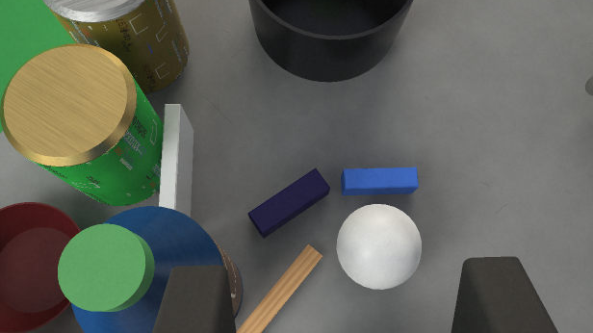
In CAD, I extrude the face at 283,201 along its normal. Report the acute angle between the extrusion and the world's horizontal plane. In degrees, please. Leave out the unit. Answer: 90
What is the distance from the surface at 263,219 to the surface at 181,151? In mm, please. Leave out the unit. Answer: 73
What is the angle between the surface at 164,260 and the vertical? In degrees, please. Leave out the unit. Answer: 29
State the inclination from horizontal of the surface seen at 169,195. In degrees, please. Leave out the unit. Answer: 1
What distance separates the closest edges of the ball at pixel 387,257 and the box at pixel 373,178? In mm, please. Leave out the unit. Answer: 14
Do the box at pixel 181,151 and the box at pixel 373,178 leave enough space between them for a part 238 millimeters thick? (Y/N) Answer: N.
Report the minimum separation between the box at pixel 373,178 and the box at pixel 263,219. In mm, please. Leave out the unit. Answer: 10
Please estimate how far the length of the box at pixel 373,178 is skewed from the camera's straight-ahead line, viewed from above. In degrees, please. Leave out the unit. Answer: 85
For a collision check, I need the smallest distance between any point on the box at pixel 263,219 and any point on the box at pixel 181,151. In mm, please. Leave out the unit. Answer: 43
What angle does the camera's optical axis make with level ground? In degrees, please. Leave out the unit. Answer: 74
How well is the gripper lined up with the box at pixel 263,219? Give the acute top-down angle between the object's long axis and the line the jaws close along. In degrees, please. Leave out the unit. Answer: 33
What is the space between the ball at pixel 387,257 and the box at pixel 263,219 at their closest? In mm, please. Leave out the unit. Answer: 25
